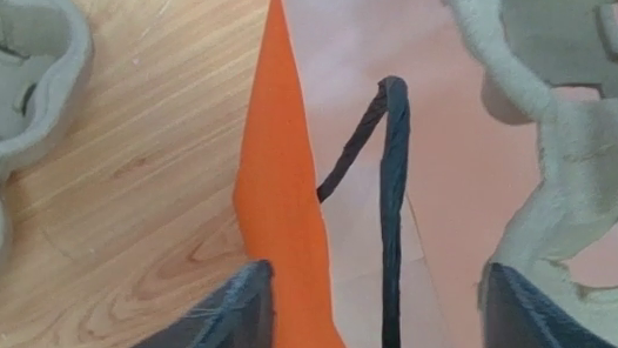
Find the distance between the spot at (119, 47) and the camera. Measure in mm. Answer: About 500 millimetres from the camera.
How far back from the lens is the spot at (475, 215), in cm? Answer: It's roughly 23.0 centimetres from the lens.
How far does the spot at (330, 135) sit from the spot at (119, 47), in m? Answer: Somewhere around 0.311 metres.
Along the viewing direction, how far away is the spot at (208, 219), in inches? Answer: About 18.8 inches.
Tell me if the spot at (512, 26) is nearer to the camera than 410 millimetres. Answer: yes
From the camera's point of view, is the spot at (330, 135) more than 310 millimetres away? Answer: no
